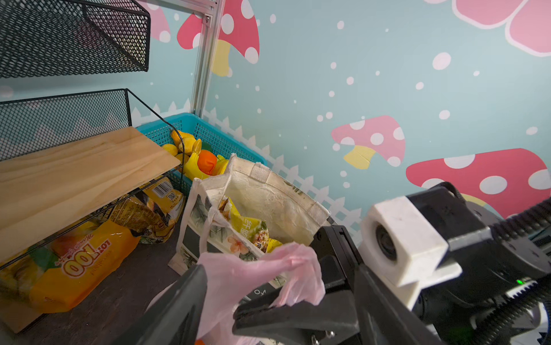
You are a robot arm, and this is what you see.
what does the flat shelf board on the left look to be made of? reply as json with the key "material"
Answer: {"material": "wood"}
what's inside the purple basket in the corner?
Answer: the basket is blue, with yellow and orange things inside
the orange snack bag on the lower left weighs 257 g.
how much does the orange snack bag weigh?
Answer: the orange snack bag weighs 257 g.
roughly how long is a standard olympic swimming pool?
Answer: an olympic swimming pool is 50 metres long.
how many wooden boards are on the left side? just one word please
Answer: one
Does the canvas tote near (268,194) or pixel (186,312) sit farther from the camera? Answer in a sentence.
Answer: The farther one is the canvas tote near (268,194).
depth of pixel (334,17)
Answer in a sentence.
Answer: It's 45.9 cm away.
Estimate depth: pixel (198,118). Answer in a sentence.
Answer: I'd estimate 70.4 cm.
